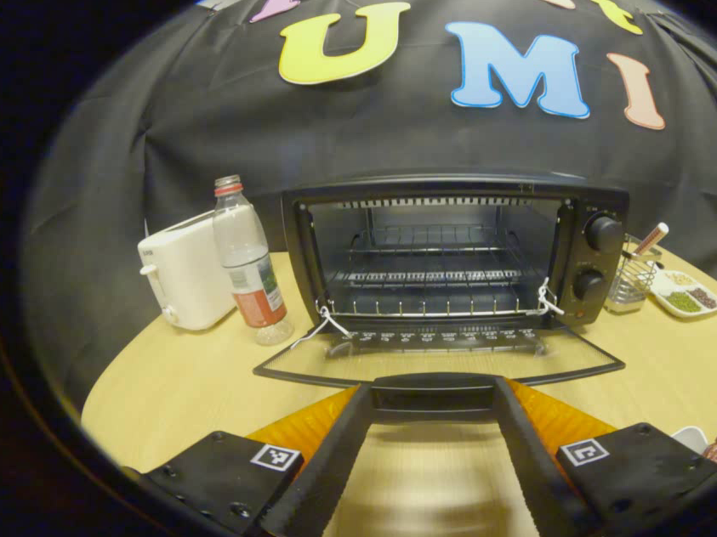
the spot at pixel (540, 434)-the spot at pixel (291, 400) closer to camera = The spot at pixel (540, 434)
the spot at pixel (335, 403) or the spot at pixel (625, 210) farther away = The spot at pixel (625, 210)
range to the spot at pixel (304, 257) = 0.293 metres
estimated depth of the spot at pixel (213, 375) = 0.300 metres
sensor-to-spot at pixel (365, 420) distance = 0.128 metres
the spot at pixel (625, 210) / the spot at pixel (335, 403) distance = 0.311 metres
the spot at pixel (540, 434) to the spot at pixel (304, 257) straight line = 0.271 metres
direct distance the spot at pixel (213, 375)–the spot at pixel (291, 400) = 0.131 metres
